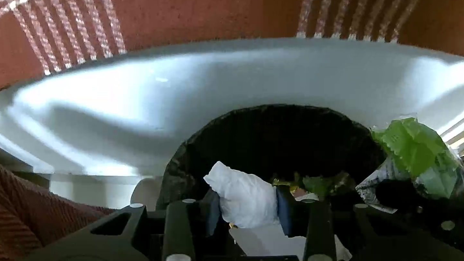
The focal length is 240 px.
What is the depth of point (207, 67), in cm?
26.7
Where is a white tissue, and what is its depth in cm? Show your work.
Position in the image: (247, 199)
Edge pixels: (232, 222), (251, 174)
Span in the image = √((251 − 232)² + (222 − 174)²) = 52 px
Actual span ≈ 2.9 cm
Distance from the camera = focal length × actual span ÷ span in the image = 240 × 2.9 ÷ 52 = 13.4 cm
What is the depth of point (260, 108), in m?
0.278
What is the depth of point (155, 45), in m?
0.158
